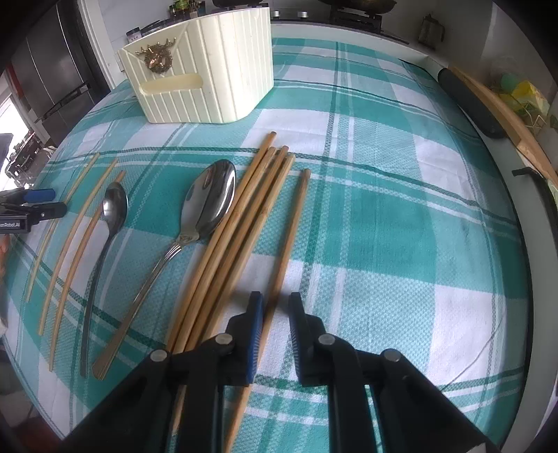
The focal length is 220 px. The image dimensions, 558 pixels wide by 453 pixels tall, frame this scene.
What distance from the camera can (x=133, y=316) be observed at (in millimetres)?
124

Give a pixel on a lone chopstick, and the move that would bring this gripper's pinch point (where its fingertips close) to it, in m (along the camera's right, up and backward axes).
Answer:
[293,227], offset (0.011, 0.046, -0.017)

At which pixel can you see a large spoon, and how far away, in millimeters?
(209, 202), 141 millimeters

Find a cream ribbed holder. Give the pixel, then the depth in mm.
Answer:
(209,80), 154 mm

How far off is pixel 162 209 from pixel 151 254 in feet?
0.134

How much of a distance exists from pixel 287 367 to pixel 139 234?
0.493 ft

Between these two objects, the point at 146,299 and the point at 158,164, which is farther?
the point at 158,164

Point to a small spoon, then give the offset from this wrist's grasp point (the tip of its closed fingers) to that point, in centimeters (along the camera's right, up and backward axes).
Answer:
(115,206), offset (-14.2, 6.7, -1.9)

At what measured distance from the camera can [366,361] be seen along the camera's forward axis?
0.224ft

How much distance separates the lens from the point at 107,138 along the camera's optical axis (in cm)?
22.9

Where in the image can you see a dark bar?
(486,113)

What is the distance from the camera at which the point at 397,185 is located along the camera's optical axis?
0.529 feet

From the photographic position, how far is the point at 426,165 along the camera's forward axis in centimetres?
17.2

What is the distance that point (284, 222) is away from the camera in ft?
0.494

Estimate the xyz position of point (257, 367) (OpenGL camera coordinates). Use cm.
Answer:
(-1.0, -7.5, -11.1)

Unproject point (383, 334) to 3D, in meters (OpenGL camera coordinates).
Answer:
(0.068, -0.059, -0.114)

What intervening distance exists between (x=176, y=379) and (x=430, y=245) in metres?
0.182

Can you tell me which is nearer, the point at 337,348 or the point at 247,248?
the point at 337,348

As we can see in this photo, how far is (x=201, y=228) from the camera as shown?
0.141 meters

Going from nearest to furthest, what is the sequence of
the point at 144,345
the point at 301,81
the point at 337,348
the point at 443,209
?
the point at 337,348 → the point at 144,345 → the point at 443,209 → the point at 301,81

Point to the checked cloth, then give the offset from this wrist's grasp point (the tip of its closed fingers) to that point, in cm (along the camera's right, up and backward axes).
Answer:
[400, 227], offset (9.5, 4.7, -1.5)

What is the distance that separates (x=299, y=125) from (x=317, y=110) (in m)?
0.041

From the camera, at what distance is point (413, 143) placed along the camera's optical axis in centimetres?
18.6
